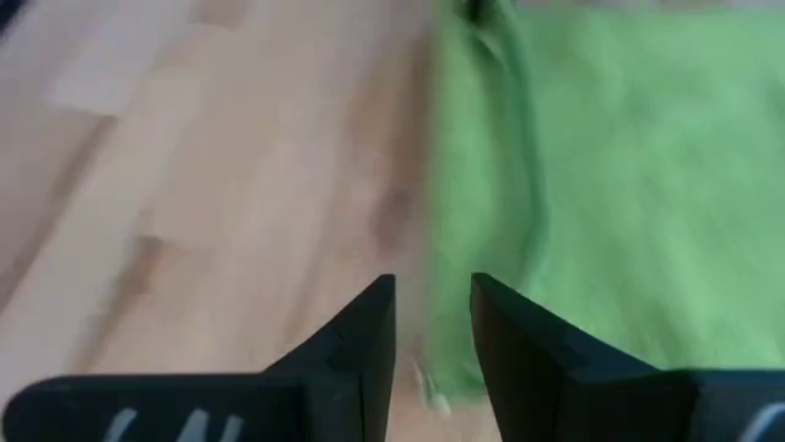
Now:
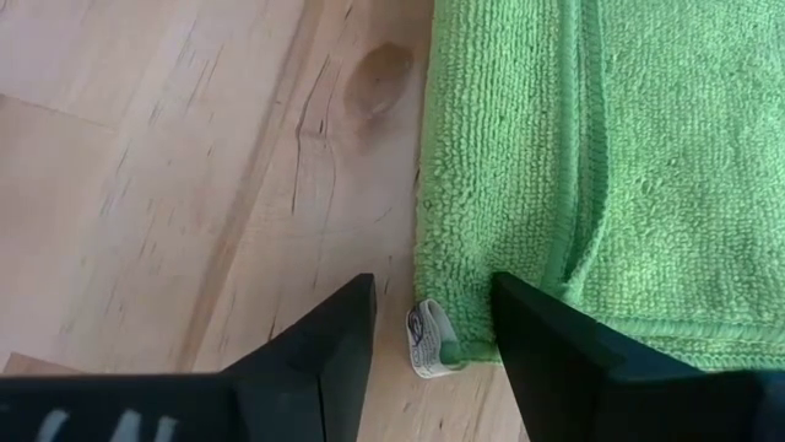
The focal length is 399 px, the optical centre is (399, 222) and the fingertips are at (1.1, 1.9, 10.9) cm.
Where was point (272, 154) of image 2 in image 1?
[323, 269]
